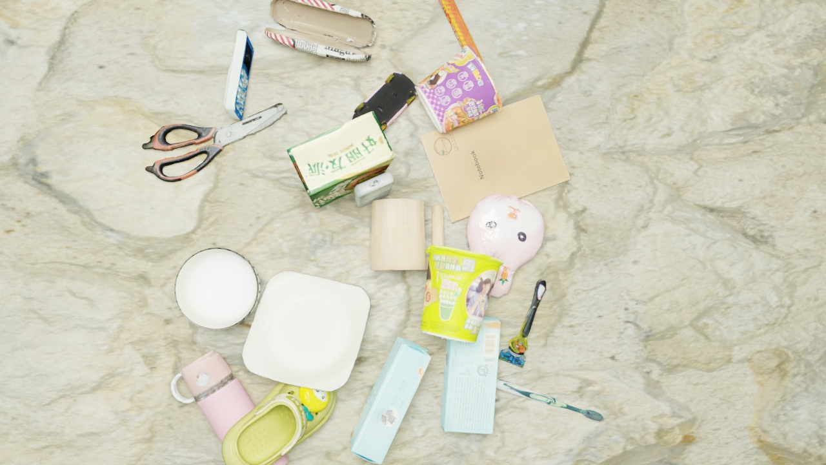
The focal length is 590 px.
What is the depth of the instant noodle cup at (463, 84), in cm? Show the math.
Endpoints: (425, 110), (489, 74)
True span ≈ 11.0 cm
Apparent span = √((489 − 425)² + (110 − 74)²) = 73 px
Distance = focal length × true span ÷ apparent span = 590 × 11.0 ÷ 73 = 88.9 cm
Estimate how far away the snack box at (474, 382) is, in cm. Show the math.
Endpoints: (485, 316), (477, 433)
True span ≈ 17.9 cm
Apparent span = √((485 − 477)² + (433 − 316)²) = 117 px
Distance = focal length × true span ÷ apparent span = 590 × 17.9 ÷ 117 = 90.3 cm
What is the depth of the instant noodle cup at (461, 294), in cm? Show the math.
Endpoints: (467, 250), (450, 339)
True span ≈ 12.8 cm
Apparent span = √((467 − 450)² + (339 − 250)²) = 91 px
Distance = focal length × true span ÷ apparent span = 590 × 12.8 ÷ 91 = 83.0 cm
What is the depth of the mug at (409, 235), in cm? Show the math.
Endpoints: (370, 234), (444, 234)
True span ≈ 11.1 cm
Apparent span = 444 − 370 = 74 px
Distance = focal length × true span ÷ apparent span = 590 × 11.1 ÷ 74 = 88.5 cm
